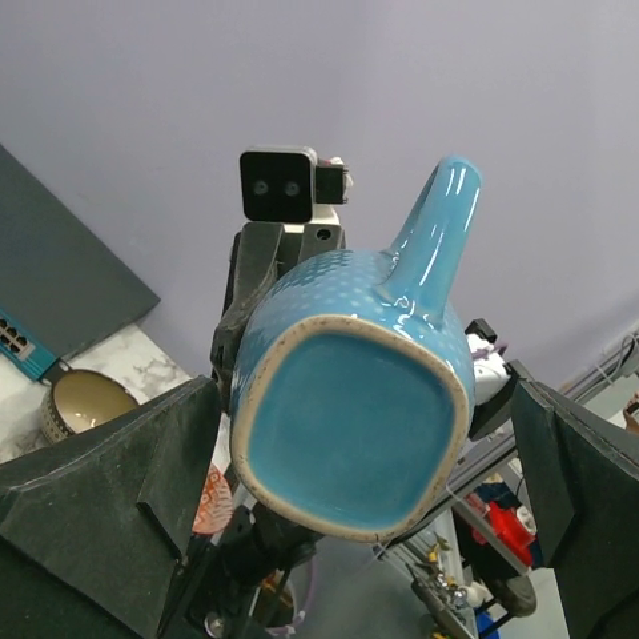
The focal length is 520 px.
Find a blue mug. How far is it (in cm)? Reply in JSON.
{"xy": [354, 380], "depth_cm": 11.4}
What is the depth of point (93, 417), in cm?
57.8
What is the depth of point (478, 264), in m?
0.84
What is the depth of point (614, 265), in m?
0.84
